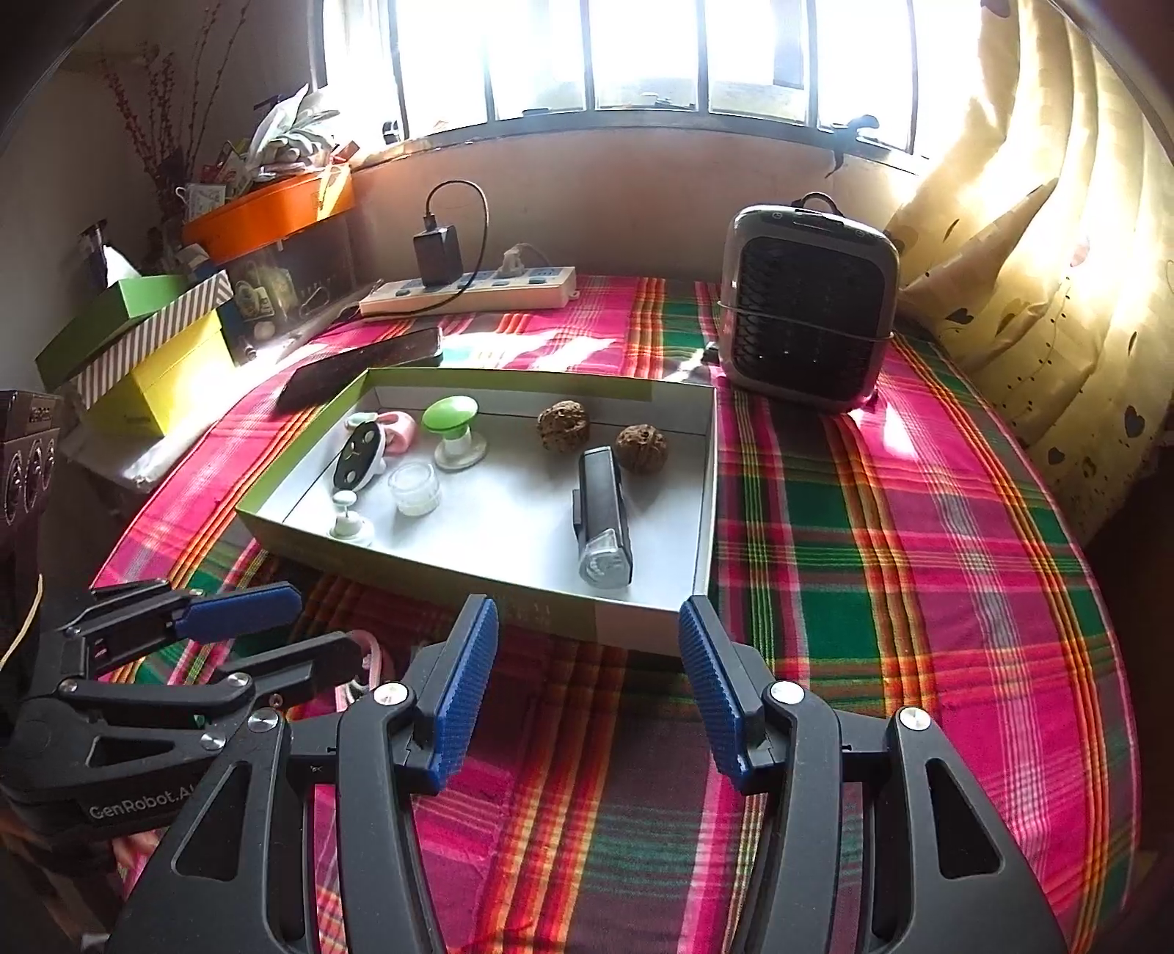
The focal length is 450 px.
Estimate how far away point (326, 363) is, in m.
0.370
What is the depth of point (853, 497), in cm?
22.6
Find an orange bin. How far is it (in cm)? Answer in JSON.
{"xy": [279, 210], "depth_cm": 38.6}
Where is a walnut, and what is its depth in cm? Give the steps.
Location: (564, 425)
Endpoints: (538, 433), (589, 420)
Apparent span = √((589 - 538)² + (433 - 420)²) = 53 px
Physical span ≈ 2.9 cm
Distance = focal length · physical span / apparent span = 450 · 2.9 / 53 = 24.6 cm
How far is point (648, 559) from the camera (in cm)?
20.4
